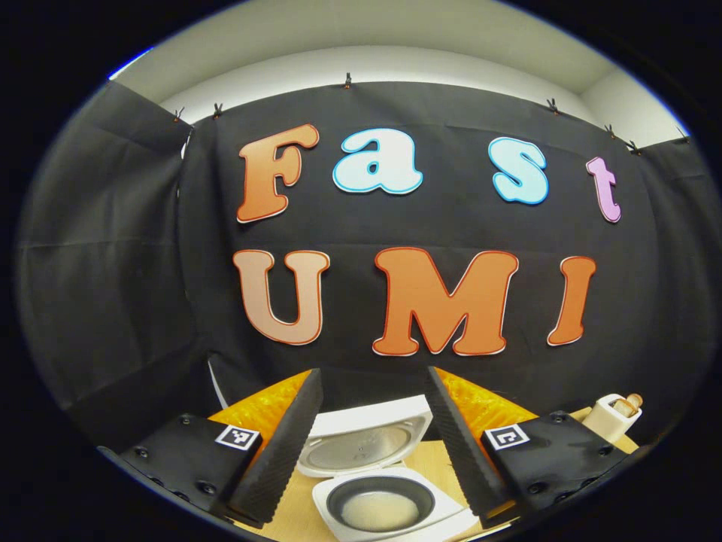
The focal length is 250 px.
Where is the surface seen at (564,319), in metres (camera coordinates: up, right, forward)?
(-0.159, 0.594, 0.504)

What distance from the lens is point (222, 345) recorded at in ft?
2.41

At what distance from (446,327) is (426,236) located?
25.8 centimetres

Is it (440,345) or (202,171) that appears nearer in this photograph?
(440,345)

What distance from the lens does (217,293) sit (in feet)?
2.36

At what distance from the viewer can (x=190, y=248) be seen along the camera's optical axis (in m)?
0.68

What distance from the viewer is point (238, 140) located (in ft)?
2.13

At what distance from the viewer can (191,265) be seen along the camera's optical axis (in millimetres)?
687

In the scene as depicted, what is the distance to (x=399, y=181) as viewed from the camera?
568 mm

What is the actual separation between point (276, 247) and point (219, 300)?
0.33 metres

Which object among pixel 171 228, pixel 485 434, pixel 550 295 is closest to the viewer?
pixel 485 434

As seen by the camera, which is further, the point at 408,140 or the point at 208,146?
the point at 208,146

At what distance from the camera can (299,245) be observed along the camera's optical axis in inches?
24.35

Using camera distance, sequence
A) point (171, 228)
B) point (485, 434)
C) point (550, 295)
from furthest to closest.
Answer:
point (171, 228) > point (550, 295) > point (485, 434)

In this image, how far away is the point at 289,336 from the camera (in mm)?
659

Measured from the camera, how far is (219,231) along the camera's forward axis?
71.3 cm

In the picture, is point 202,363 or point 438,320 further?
point 202,363

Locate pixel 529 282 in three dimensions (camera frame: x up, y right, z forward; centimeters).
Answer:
(-3.3, 44.4, 52.1)

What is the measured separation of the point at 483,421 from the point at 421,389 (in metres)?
0.61

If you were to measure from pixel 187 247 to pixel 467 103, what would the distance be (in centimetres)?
107.4

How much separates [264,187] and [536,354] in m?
0.98

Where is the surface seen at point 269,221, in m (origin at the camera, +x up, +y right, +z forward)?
(0.159, -0.261, 0.638)

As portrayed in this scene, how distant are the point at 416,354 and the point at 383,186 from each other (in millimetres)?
497
